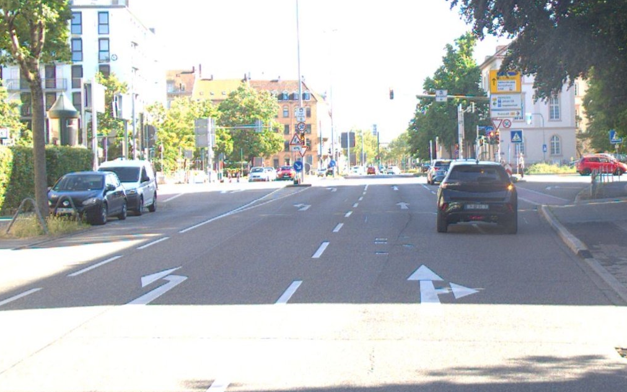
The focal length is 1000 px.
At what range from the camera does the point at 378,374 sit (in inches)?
295

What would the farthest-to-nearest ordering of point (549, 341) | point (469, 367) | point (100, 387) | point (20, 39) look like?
point (20, 39) > point (549, 341) > point (469, 367) > point (100, 387)

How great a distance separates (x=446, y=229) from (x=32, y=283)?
9.50 m

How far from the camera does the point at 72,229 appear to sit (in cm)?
2641

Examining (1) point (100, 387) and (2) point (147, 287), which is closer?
(1) point (100, 387)

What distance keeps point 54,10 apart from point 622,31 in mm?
16414

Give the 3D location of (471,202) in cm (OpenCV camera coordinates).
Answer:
(330, 14, 2084)

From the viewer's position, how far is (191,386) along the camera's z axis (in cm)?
716

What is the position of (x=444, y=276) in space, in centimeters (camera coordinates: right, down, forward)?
(178, 105, 1354)

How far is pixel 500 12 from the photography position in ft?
91.6

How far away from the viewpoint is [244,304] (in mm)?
11174

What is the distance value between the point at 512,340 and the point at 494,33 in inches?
923

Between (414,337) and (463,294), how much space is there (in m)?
2.93

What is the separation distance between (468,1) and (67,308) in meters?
19.9

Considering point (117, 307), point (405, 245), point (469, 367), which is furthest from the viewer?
point (405, 245)

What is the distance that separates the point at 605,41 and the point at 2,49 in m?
17.2

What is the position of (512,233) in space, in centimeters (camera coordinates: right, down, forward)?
(423, 77, 2103)

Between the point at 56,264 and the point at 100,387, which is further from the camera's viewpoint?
the point at 56,264

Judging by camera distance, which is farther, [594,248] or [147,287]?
[594,248]

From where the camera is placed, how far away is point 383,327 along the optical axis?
9.57m

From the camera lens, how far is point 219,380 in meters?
7.37

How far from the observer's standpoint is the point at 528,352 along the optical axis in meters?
8.26

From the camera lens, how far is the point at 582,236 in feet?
60.1
